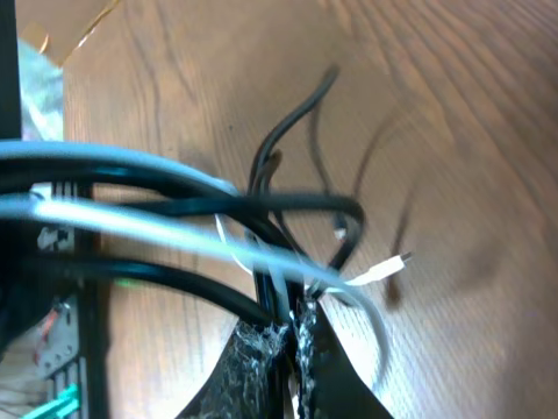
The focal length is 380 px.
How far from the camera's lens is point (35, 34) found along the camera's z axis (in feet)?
2.42

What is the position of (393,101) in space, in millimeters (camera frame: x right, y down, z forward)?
(94, -88, 311)

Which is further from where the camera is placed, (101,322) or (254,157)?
(101,322)

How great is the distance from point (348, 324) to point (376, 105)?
179 millimetres

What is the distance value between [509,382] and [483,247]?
0.08m

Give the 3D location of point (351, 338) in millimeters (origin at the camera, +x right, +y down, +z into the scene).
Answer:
(50, 89, 261)

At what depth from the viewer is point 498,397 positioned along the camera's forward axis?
0.681ft

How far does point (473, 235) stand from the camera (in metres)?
0.24

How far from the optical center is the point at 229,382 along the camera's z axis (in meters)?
0.06

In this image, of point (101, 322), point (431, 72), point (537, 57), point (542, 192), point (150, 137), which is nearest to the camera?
point (542, 192)

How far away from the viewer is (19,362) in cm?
38.1

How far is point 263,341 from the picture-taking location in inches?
3.05

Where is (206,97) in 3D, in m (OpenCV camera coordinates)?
(-0.088, -0.136, 0.454)

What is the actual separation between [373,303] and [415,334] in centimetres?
3.4

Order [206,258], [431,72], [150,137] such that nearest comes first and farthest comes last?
[431,72] < [206,258] < [150,137]

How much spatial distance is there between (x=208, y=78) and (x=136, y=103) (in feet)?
0.47

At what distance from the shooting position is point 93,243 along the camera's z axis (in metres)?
0.46

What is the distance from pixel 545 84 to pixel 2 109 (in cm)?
30.0

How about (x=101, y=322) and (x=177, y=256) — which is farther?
(x=101, y=322)

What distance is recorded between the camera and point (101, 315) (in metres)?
0.41

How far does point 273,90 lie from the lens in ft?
1.29

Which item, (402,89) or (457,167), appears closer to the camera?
(457,167)

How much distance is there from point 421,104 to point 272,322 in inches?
10.29
